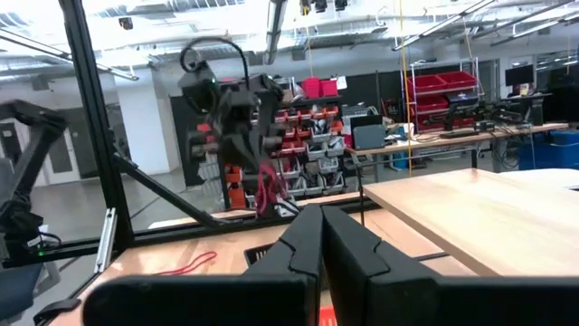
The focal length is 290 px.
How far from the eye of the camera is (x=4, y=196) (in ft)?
2.153

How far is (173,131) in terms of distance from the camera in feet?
11.859

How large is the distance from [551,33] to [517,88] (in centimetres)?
108.3

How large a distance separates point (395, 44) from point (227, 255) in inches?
151.51

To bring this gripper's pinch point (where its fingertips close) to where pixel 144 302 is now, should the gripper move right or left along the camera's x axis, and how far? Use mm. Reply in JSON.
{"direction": "left", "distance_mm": 28}

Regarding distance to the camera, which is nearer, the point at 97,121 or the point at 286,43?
the point at 97,121

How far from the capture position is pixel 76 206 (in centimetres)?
317.2

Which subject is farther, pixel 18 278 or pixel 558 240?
pixel 18 278

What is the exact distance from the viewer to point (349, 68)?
12.227 feet

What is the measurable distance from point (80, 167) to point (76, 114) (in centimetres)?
61.2

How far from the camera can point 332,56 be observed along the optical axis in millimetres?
3726

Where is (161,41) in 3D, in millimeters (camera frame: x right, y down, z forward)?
(-1564, -1472, 3521)

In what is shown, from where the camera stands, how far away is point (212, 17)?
134.01 inches

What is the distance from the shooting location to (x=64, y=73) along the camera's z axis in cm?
335.8

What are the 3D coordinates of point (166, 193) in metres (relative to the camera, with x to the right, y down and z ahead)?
(-0.310, 0.074, 0.725)

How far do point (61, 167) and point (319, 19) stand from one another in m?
3.535

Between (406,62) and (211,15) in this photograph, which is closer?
(211,15)

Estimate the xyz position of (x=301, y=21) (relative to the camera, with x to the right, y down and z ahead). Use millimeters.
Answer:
(127, -1736, 3580)

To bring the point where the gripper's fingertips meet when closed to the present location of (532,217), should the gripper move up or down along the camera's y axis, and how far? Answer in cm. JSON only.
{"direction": "down", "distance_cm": 3.2}

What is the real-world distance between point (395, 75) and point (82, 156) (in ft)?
12.819

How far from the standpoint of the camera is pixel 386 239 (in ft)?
1.920

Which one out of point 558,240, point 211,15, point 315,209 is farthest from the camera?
point 211,15

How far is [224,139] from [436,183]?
13.02 inches

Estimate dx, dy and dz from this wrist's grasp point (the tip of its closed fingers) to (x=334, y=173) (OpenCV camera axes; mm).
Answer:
(315, 57, 2124)

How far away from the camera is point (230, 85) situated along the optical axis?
0.524 metres

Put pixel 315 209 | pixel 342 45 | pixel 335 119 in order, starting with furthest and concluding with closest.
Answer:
pixel 342 45 > pixel 335 119 > pixel 315 209

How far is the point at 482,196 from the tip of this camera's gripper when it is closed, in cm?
31.5
